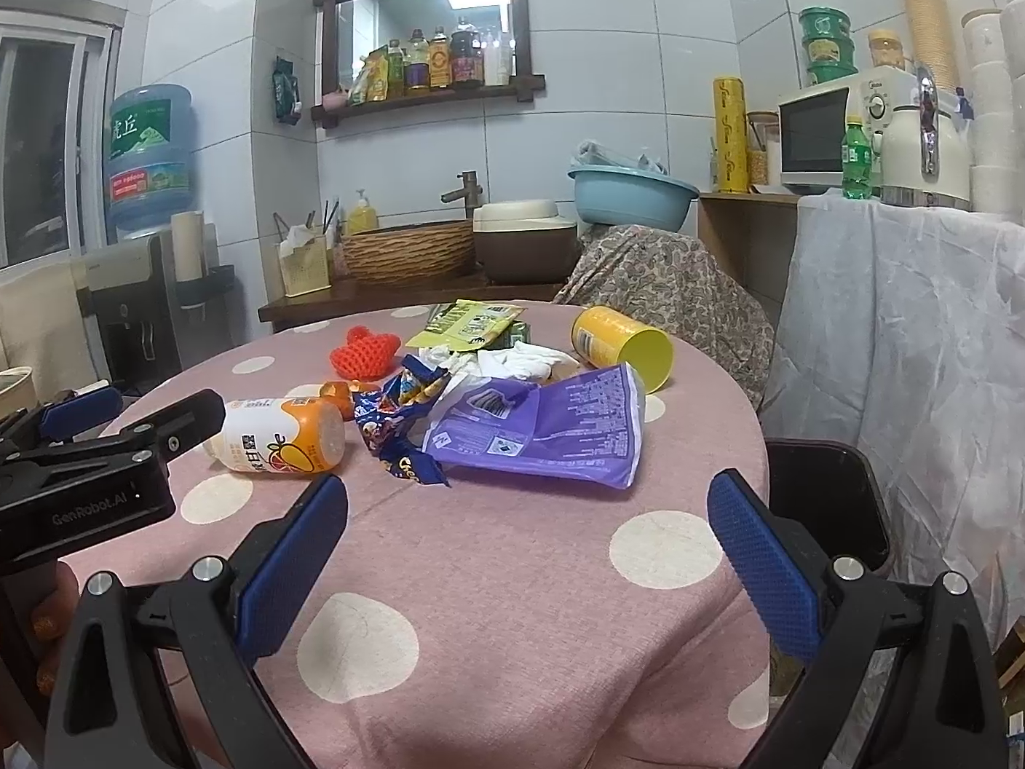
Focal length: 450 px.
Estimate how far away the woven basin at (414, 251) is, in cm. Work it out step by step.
Real size ≈ 12.9 cm
Edges: (406, 225), (413, 279)
Apparent size = √((413 − 406)² + (279 − 225)²) = 54 px
Distance from the camera = focal length × real size / apparent size = 450 × 12.9 / 54 = 107.5 cm
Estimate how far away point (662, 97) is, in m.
1.254
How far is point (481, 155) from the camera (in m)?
1.327
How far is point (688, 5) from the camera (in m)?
1.131
